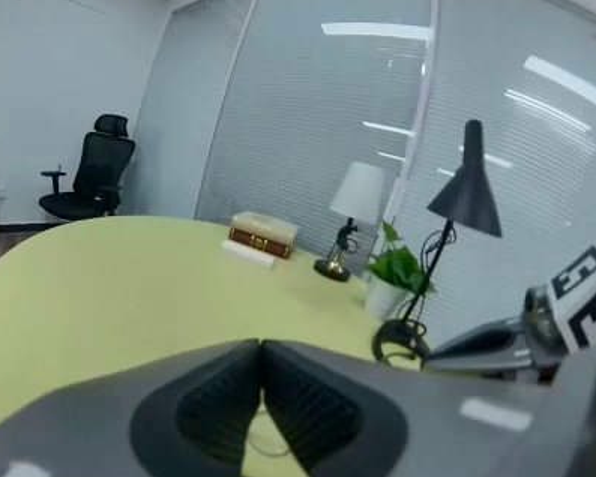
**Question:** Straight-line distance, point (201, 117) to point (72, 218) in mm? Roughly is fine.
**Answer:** ~1200mm.

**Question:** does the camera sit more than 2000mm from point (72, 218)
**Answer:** Nope.

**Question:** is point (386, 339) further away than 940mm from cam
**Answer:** Nope.

